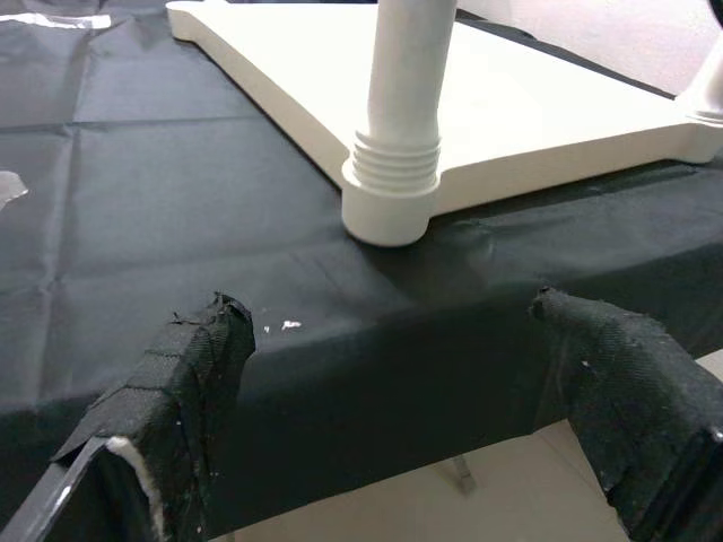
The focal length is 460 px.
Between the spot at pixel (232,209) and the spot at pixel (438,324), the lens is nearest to the spot at pixel (438,324).
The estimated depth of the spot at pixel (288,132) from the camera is 13.8 inches.
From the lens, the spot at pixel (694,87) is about 12.8 inches away.
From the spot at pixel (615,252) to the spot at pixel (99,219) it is 11.9 inches.
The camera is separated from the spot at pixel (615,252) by 10.4 inches.
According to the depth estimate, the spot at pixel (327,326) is 8.5 inches from the camera.
